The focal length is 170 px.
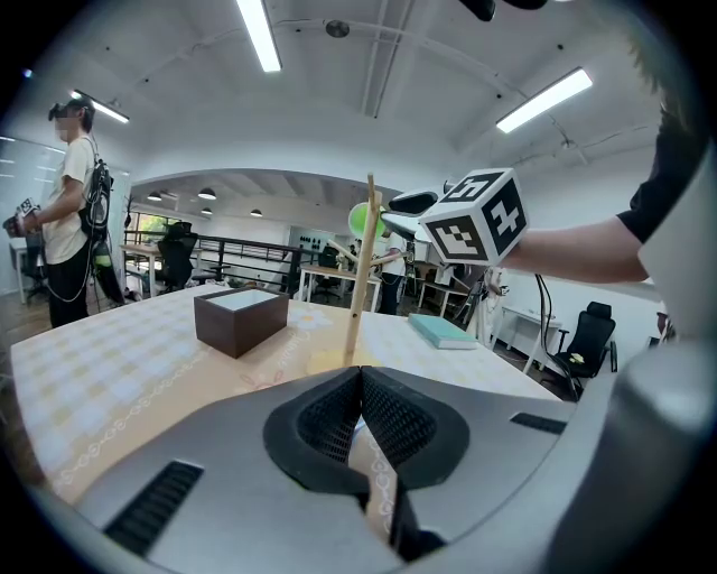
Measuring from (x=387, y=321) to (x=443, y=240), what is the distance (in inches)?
21.70

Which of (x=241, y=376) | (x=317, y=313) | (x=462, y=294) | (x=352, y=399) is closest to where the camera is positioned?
(x=352, y=399)

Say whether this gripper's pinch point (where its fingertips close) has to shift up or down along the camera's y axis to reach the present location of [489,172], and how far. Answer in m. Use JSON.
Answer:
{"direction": "up", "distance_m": 0.163}

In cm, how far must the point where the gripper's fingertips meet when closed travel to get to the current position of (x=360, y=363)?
25.4

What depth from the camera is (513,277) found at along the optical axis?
8.027ft

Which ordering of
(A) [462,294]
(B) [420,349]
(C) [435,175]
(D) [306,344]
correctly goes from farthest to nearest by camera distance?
(A) [462,294] → (C) [435,175] → (B) [420,349] → (D) [306,344]

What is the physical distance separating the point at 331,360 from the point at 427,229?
301mm

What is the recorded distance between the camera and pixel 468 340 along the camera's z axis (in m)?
0.499

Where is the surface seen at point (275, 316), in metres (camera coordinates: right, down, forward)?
(-0.206, 0.080, 0.400)

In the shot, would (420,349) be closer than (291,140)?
Yes

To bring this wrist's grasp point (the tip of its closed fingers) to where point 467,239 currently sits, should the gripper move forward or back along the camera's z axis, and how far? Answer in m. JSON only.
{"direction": "forward", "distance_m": 0.024}

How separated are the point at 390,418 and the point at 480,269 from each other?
0.249 meters

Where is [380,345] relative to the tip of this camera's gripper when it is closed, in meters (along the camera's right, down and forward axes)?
(0.058, 0.117, 0.345)

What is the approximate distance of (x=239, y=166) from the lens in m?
2.060

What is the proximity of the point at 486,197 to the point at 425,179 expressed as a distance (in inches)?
119.35

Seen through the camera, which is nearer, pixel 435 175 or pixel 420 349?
pixel 420 349

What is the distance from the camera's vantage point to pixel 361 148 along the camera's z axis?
2.210 m

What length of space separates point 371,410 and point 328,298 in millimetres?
3703

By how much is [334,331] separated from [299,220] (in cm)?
449.1

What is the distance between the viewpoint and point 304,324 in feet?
1.640

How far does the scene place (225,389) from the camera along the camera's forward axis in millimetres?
197

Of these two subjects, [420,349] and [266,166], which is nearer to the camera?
[420,349]

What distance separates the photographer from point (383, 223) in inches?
10.64

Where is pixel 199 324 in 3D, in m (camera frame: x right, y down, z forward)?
(-0.329, 0.083, 0.276)

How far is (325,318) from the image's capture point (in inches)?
22.82

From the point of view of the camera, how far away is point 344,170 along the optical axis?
2.283m

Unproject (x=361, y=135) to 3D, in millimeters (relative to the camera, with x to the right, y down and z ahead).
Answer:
(74, -2356, 2148)
